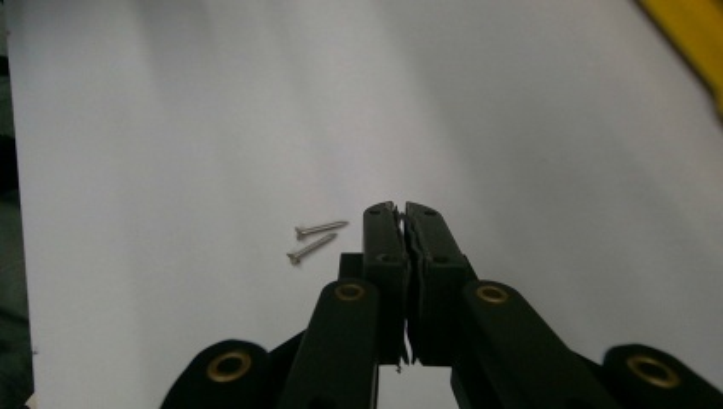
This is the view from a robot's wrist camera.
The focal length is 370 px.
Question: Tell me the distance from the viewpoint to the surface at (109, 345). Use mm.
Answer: 171mm, roughly.

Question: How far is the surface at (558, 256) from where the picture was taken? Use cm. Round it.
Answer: It's 17cm away.

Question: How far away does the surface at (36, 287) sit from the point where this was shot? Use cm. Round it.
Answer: It's about 18cm away.

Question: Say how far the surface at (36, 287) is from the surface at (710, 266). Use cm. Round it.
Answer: 31cm or so.

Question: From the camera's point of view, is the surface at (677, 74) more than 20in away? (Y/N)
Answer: N

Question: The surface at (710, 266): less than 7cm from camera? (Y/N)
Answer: N

